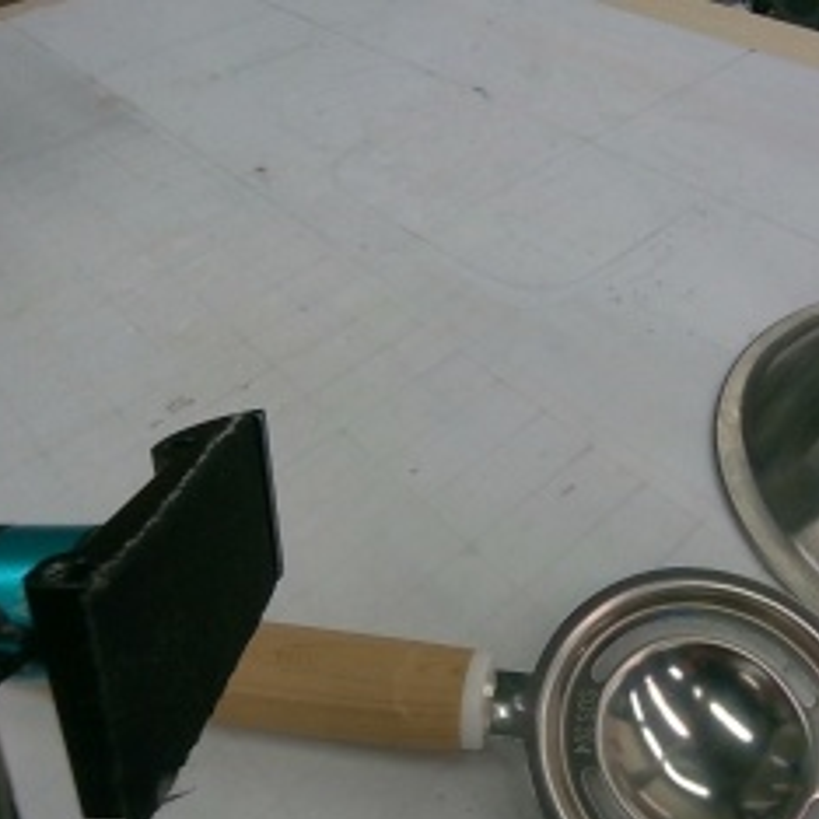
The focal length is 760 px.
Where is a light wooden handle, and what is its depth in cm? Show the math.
Position in the image: (334, 687)
Opposite edges: (347, 739), (361, 634)
Span in pixels = sqrt((361 - 347)^2 + (739 - 634)^2) = 106 px
Actual span ≈ 2.1 cm
Depth = focal length * actual span / span in pixels = 760 * 2.1 / 106 = 15.1 cm
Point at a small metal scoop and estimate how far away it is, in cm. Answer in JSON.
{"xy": [694, 708], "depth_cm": 15.5}
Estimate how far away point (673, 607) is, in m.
0.167
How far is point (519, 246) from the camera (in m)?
0.290
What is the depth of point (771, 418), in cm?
22.3
